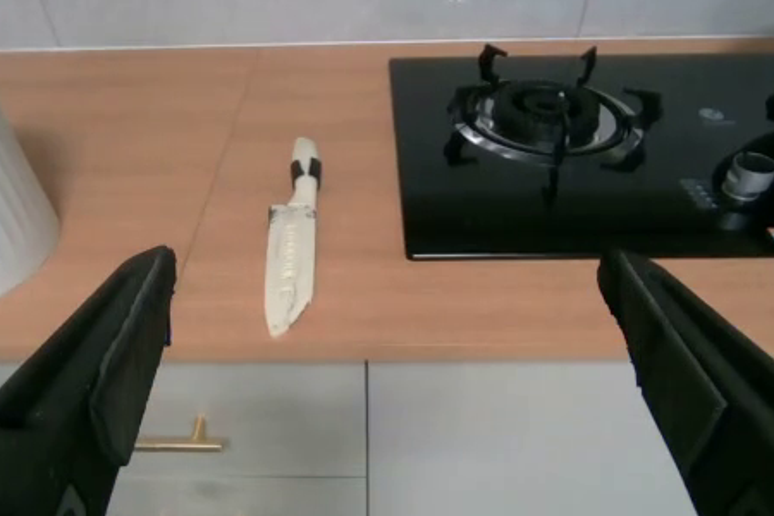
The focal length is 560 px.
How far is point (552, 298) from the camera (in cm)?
43.6
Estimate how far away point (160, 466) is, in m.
0.557
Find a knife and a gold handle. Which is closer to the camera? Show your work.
Knife: pixel (289, 267), depth: about 45.3 cm
Gold handle: pixel (198, 442), depth: about 50.5 cm
Comparison: 45.3 < 50.5
Closer: knife
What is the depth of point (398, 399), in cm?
44.7
